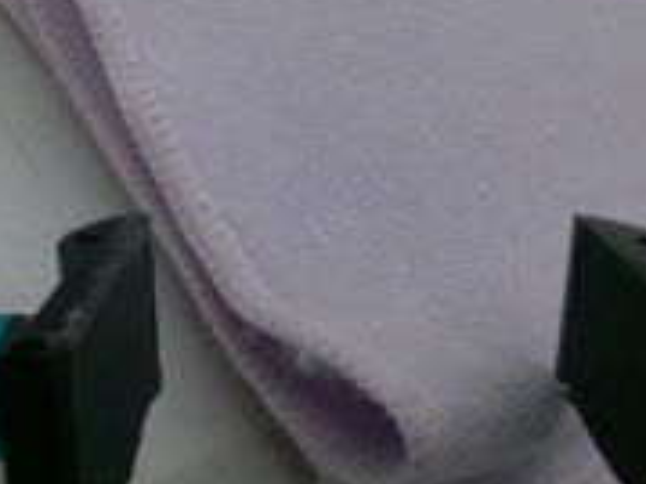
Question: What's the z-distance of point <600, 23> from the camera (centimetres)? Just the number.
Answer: 20.3

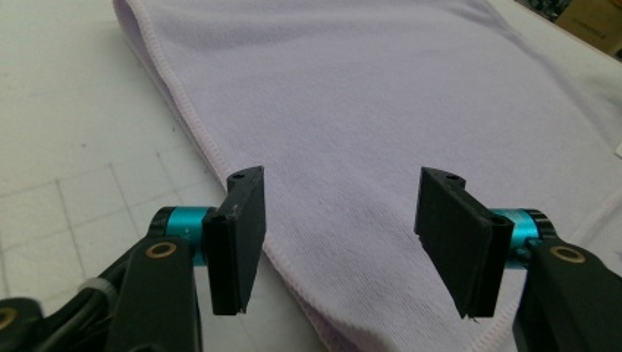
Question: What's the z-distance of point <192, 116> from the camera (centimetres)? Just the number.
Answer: 16.5

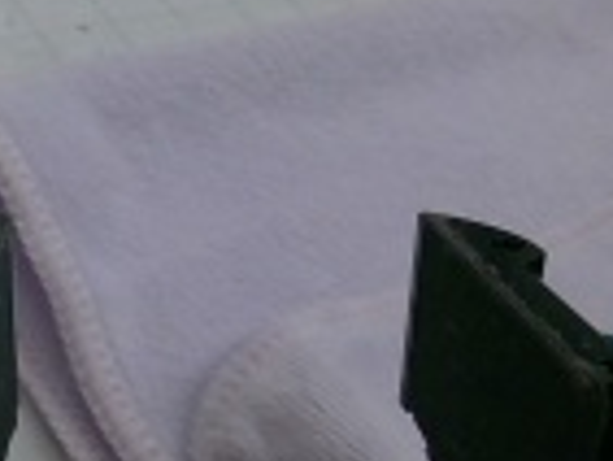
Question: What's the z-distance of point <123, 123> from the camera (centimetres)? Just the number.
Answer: 18.0

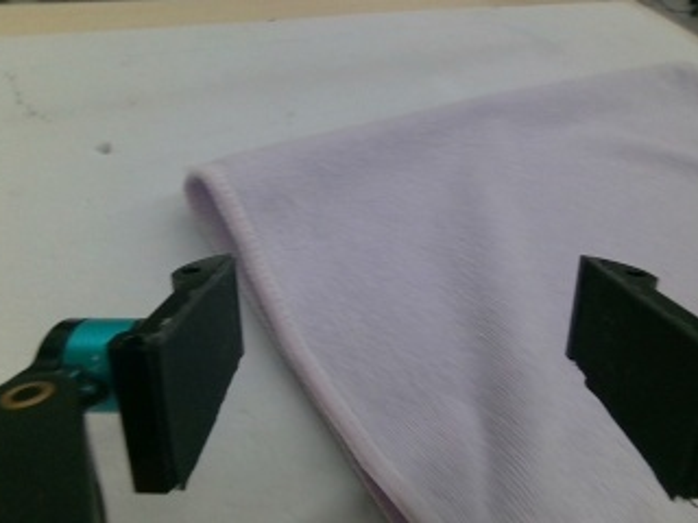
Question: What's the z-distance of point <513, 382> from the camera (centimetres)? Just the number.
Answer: 15.9

